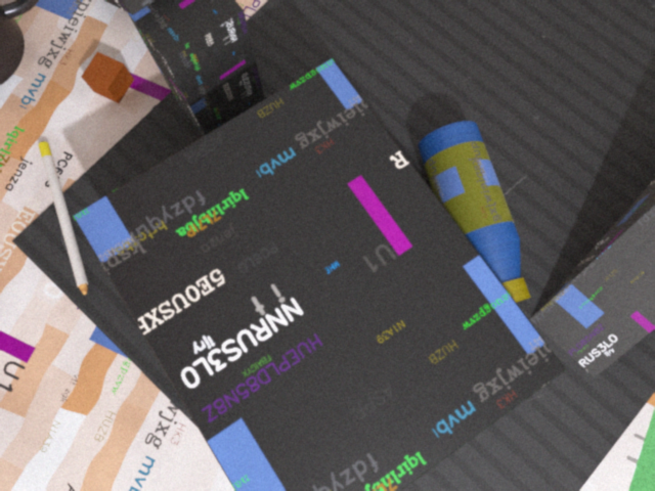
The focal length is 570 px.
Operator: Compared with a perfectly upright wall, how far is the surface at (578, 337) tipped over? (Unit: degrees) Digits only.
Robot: 57
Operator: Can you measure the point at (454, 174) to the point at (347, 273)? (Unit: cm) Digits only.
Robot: 11.7
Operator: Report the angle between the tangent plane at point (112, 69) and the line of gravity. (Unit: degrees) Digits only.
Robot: 89
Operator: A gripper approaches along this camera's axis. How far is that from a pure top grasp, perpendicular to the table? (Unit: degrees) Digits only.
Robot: 13
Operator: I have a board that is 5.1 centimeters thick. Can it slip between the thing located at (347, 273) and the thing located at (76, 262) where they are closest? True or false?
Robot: false
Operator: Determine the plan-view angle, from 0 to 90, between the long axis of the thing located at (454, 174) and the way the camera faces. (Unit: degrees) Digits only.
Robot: 14
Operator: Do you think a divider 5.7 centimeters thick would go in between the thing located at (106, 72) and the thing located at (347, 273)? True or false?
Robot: true
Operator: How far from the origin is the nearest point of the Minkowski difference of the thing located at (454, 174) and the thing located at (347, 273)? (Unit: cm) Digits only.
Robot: 0.5
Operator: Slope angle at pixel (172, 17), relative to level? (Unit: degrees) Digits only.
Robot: 0
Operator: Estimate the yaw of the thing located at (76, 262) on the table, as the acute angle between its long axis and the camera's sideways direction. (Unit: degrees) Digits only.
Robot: 69
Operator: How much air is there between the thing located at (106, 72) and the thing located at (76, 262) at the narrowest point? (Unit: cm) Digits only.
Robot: 5.1
